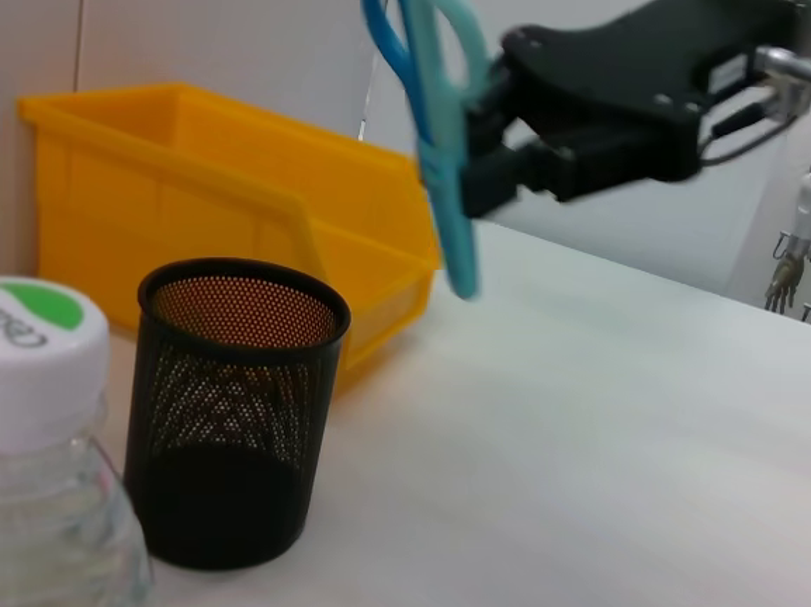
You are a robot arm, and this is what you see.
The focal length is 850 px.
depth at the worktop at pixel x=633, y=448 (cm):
52
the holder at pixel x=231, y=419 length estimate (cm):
13
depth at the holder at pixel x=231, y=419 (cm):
32
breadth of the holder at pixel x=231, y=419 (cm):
7
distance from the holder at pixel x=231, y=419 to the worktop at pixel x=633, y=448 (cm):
28
